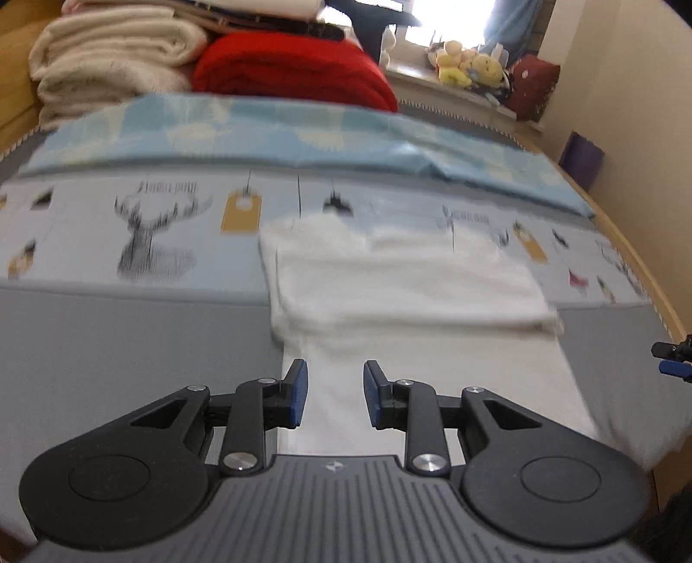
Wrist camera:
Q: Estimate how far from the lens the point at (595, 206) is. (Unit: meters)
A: 0.896 meters.
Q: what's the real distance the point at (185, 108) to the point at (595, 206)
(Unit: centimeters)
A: 137.9 centimeters.
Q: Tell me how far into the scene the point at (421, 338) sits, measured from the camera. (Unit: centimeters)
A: 38.9 centimeters.
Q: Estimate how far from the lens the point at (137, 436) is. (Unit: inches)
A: 2.4 inches.
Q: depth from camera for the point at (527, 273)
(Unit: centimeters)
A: 52.7 centimeters.
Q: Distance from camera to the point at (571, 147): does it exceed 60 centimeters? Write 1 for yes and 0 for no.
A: 1
